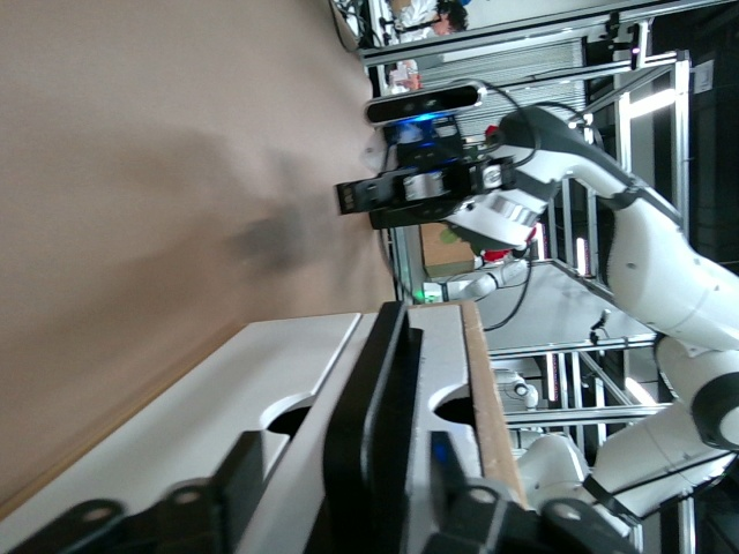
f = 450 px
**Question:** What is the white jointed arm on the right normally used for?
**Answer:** Moving and handling objects automatically

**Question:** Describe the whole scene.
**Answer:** The view is turned sideways, with a plain tan surface on the left and a white robot arm carrying a black gripper and a camera on the right. Black gripper parts at the bottom are next to white panels with rounded cutouts. Metal framing, bright lights and part of a person can be seen in the background.

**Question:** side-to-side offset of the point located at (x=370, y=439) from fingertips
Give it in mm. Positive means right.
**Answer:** 9

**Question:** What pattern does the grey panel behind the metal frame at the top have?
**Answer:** Thin parallel lines

